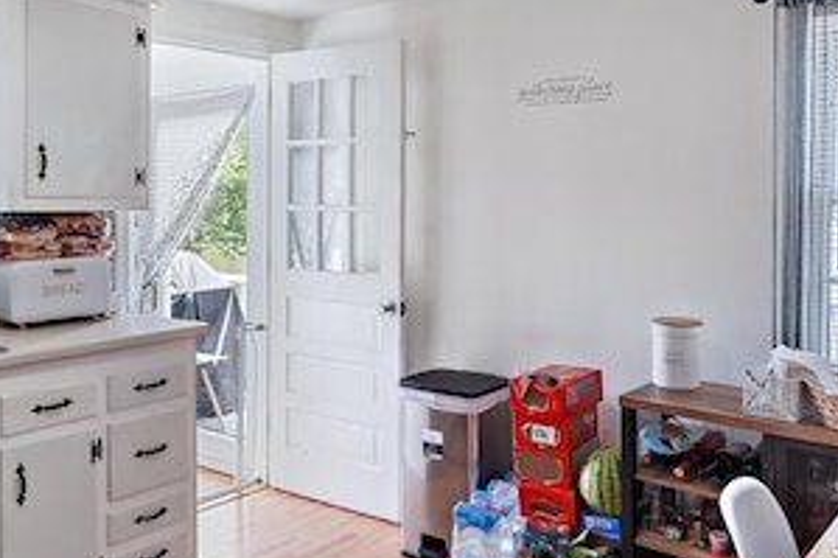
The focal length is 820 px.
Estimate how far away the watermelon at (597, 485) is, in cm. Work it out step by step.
Endpoints: (603, 446), (603, 515)
Real span ≈ 23.1 cm
Span in pixels = 515 - 446 = 69 px
Distance from the camera = focal length * real span / span in pixels = 820 * 23.1 / 69 = 274.5 cm
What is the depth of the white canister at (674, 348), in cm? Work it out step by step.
Endpoints: (676, 316), (676, 390)
Real span ≈ 24.0 cm
Span in pixels = 390 - 316 = 74 px
Distance from the camera = focal length * real span / span in pixels = 820 * 24.0 / 74 = 265.9 cm
